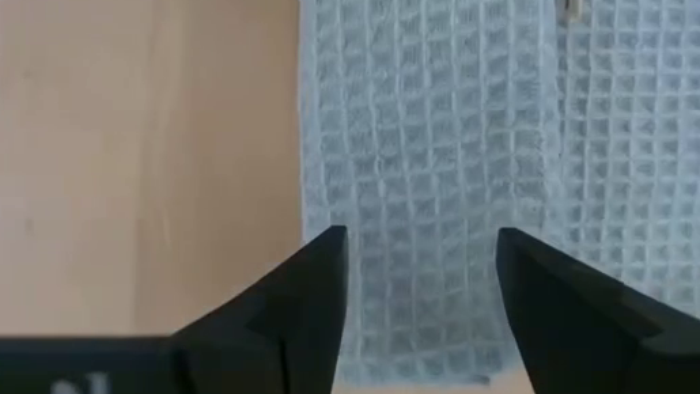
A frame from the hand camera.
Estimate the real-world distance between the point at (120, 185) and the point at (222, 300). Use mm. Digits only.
50
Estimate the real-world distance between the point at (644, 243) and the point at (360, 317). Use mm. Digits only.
90
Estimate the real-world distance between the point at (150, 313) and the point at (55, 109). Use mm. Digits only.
73
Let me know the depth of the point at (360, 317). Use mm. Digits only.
118
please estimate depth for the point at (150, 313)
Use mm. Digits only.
147
